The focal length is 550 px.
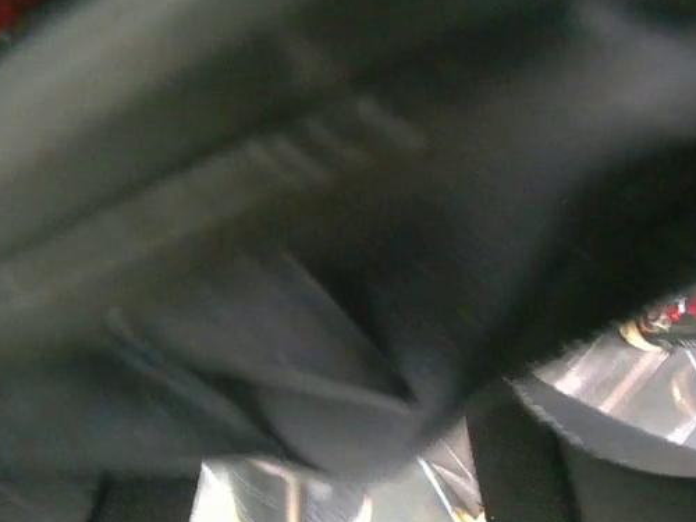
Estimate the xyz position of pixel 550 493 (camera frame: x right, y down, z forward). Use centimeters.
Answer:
(2.5, 2.8, 6.5)

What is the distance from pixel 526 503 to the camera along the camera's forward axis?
74 mm

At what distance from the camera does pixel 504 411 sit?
9.2 centimetres

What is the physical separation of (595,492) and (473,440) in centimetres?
5.1

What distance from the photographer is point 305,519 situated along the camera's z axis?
13.2 centimetres

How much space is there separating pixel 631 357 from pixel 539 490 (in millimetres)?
359

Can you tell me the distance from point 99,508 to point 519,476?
2.20 inches

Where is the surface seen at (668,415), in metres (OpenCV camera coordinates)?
(0.228, 0.110, 0.381)

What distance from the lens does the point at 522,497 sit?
0.075m

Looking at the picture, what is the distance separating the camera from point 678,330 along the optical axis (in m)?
0.336

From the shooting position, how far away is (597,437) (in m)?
0.079

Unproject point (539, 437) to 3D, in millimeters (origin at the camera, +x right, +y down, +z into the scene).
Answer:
(28, 26, 80)

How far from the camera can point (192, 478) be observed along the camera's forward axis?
9.9cm

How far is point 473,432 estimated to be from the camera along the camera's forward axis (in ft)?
0.342

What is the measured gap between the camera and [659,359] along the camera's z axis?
0.386 metres
